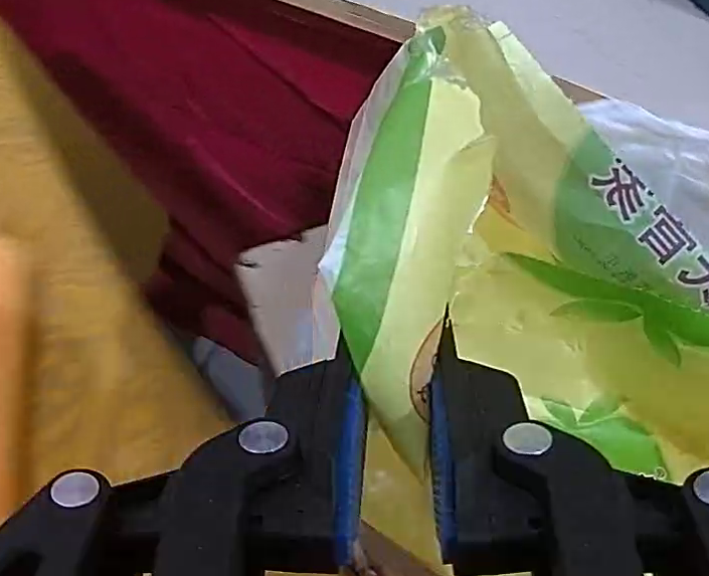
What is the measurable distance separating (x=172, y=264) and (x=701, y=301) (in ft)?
2.934

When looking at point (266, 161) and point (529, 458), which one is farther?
point (266, 161)

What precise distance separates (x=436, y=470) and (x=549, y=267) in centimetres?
6.0

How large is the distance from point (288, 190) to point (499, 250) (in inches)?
24.34

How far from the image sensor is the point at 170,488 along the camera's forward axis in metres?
0.074

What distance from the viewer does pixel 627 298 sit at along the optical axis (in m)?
0.131

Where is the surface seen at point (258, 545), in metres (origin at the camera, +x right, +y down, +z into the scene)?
(-0.012, 0.033, 0.073)

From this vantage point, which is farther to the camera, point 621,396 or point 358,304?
point 621,396

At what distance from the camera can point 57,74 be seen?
0.705m

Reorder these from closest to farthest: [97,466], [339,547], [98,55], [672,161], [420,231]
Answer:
[339,547] < [420,231] < [97,466] < [672,161] < [98,55]

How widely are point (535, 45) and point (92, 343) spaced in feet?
0.944

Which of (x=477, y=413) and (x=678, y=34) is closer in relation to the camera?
(x=477, y=413)

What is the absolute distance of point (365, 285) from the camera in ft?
0.323

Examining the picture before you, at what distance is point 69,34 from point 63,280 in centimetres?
51.9

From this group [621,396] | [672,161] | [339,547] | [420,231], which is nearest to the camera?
[339,547]

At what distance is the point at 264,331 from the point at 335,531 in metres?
0.458

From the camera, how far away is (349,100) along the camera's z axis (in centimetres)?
52.2

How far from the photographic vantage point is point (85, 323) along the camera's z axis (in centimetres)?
25.2

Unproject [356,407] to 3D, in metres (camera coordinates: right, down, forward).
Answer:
(0.000, 0.019, 0.095)

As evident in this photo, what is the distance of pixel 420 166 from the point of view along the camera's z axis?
0.096m

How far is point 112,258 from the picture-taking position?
279 mm

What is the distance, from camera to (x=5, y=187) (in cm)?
28.6

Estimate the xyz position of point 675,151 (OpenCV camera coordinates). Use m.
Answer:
(0.176, -0.069, 0.301)
